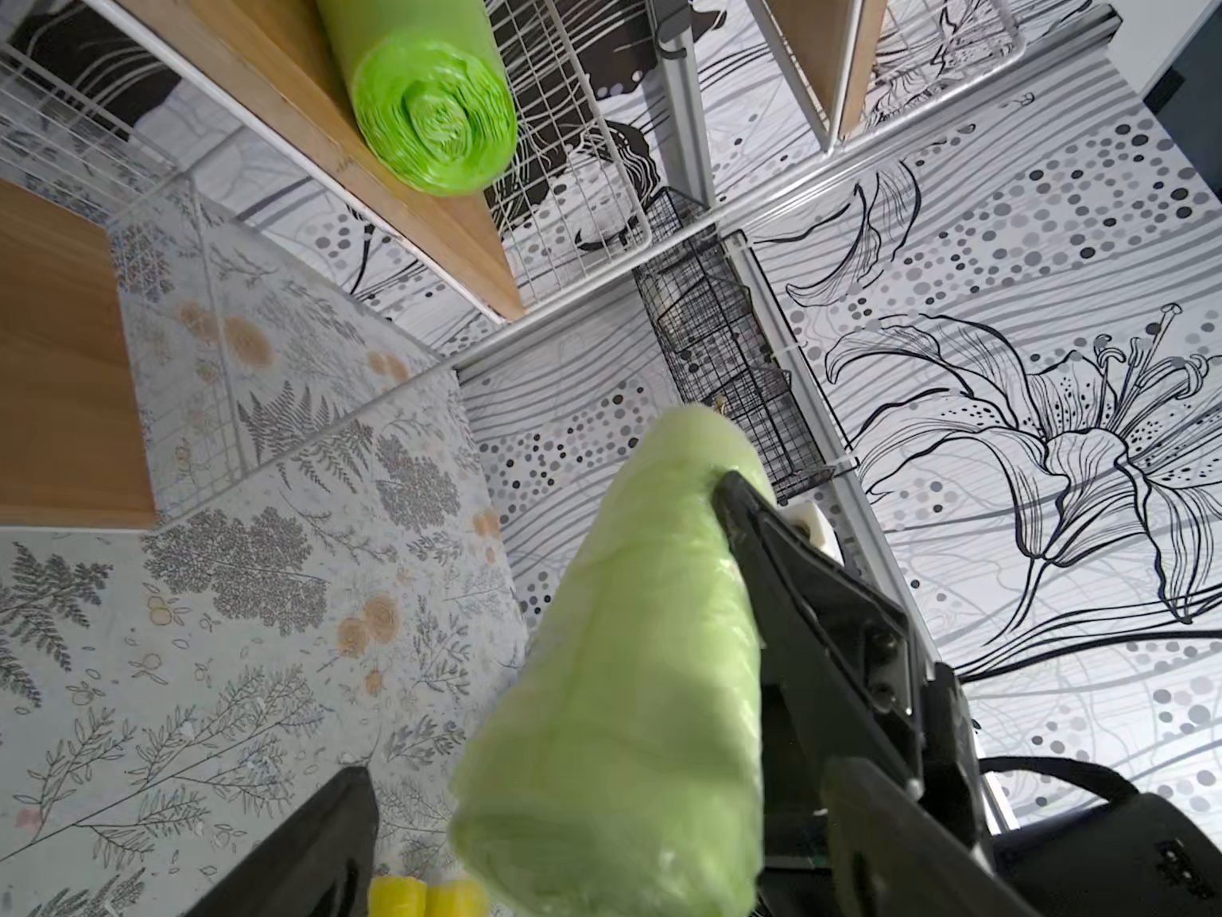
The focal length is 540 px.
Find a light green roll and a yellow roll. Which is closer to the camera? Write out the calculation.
Light green roll: at (419, 61), depth: about 14.2 cm
Yellow roll: at (397, 896), depth: about 32.3 cm
Compare the depths: 14.2 < 32.3
Closer: light green roll
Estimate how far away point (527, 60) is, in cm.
48.2
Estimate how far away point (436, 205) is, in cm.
19.9
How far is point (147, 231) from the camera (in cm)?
38.4
